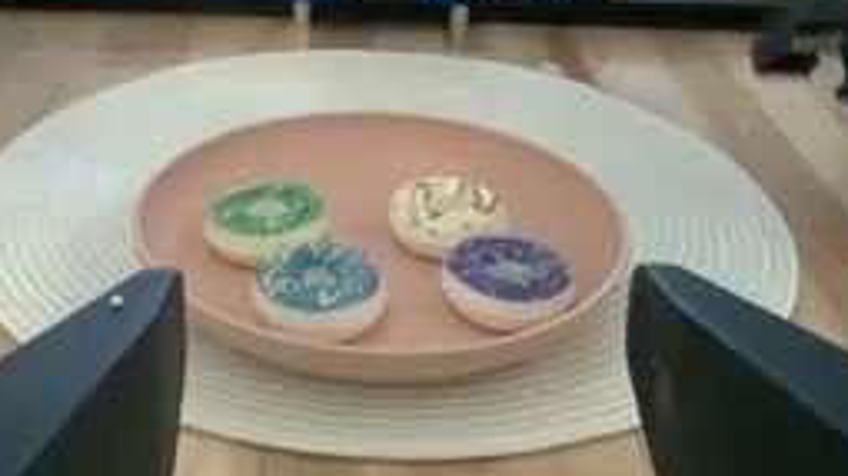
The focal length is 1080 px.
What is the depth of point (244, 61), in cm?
64.6
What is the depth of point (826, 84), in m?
0.64
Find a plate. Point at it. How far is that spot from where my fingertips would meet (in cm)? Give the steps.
Where the fingertips would meet: at (417, 330), depth: about 11.0 cm
Plate: at (350, 154), depth: about 51.5 cm
Forward = object depth - fingertip depth = 51.5 - 11.0 = 40.5 cm
Right of the fingertips: about 0.6 cm
Down from the fingertips: about -1.3 cm
Distance = sqrt(forward^2 + right^2 + down^2) = sqrt(40.5^2 + 0.6^2 + (-1.3)^2) = 40.5 cm
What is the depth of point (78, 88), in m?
0.61
